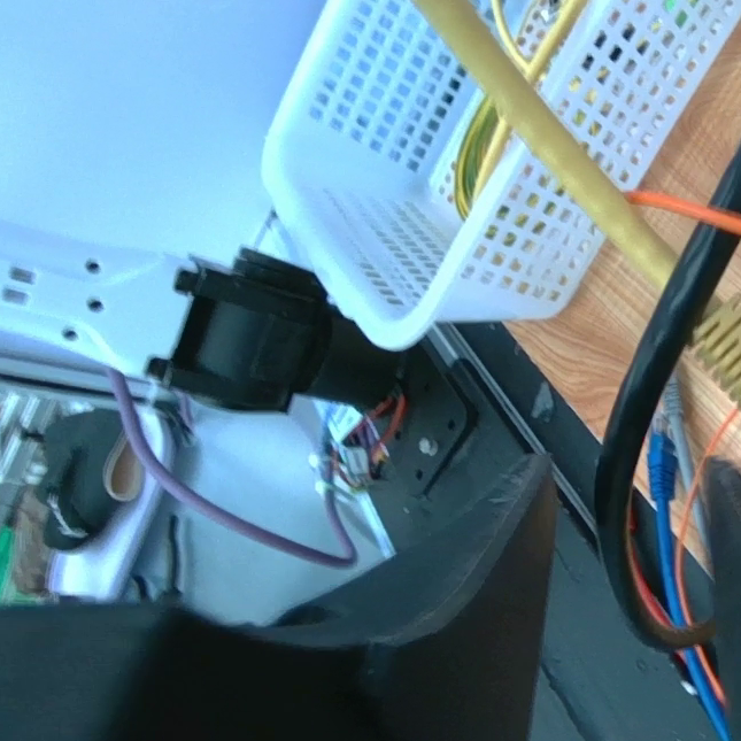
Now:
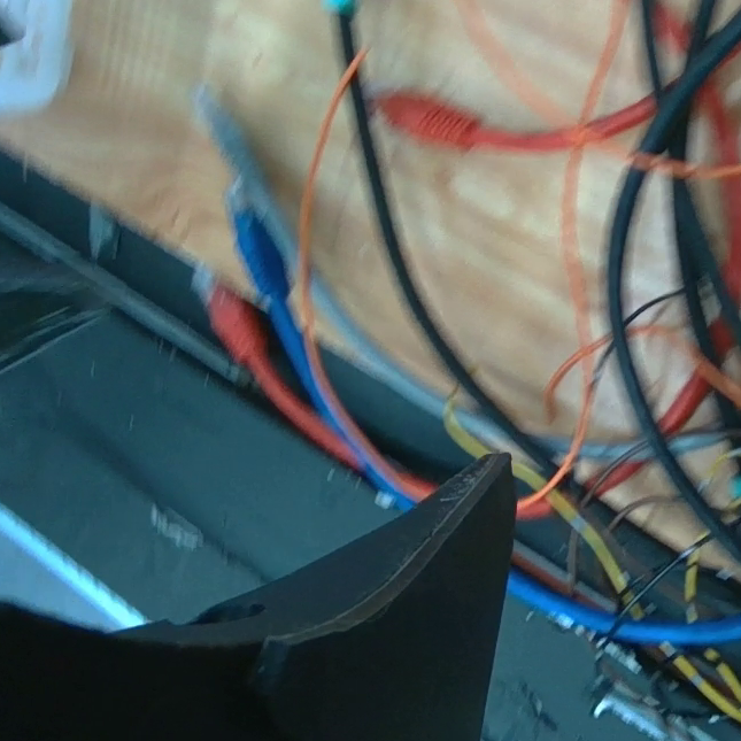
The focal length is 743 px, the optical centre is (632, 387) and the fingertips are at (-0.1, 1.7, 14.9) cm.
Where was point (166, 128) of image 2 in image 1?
[621, 354]
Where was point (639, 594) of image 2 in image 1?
out of view
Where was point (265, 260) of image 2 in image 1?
[665, 472]
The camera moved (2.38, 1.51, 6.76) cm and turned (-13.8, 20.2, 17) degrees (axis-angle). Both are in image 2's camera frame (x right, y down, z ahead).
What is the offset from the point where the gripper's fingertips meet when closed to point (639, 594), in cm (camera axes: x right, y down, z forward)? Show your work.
Match in image 1: out of view, so can't triangulate
Estimated depth ≈ 21.9 cm
Right of the camera = (x − centre x) × depth / focal length = (639 − 632) × 21.9 / 743 = 0.2 cm
Down from the camera = (y − centre y) × depth / focal length = (594 − 387) × 21.9 / 743 = 6.1 cm
From the fingertips = (right, down, depth) − fingertips = (0.2, 6.1, 21.9) − (-0.1, 1.7, 14.9) = (0.3, 4.4, 7.0) cm
Is that point where the fingertips would close? no
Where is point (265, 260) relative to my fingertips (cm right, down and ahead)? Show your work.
Match in image 1: (665, 472)
Lens distortion: small
Corrected for the turn = (665, 472) rotated by (13.8, -20.2, -17) degrees = (396, 319)
Disparity in x = 396 − 265 = 131 px
Pixels from centre = 396 − 632 = -236 px
Depth = (focal length × move right − pixels from centre × move ahead) / disparity = (743 × 2.38 − (-236) × 6.76) / 131 = (1768.34 − (-1595.36)) / 131 = 3363.7 / 131 = 25.7 cm
Right of the camera ≈ -12.8 cm
Down from the camera ≈ -4.5 cm
From the fingertips = (right, down, depth) − fingertips = (-12.8, -4.5, 25.7) − (-0.1, 1.7, 14.9) = (-12.7, -6.2, 10.8) cm
Is that point where the fingertips would close? no
